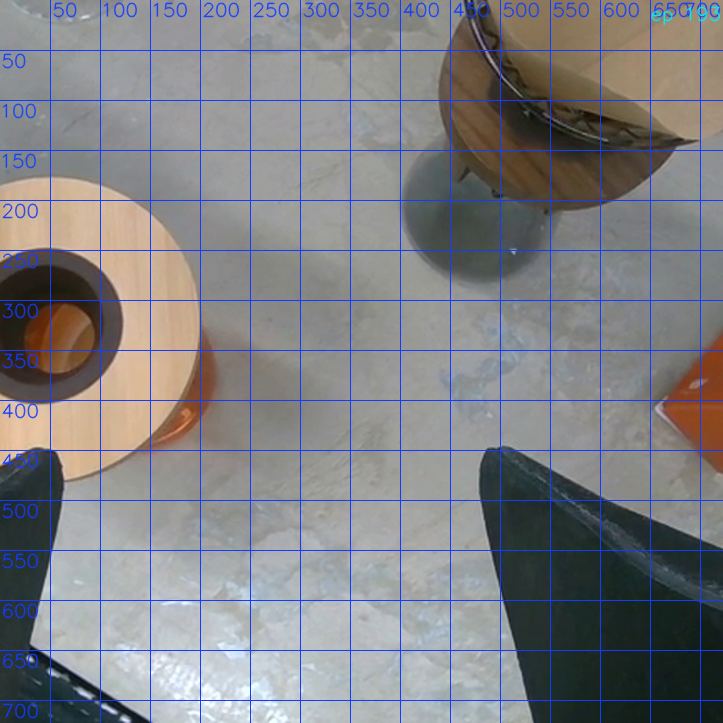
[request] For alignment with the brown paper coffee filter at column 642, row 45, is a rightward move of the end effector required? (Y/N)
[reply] Y
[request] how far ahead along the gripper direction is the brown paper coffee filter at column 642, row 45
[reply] ~4.9 inches
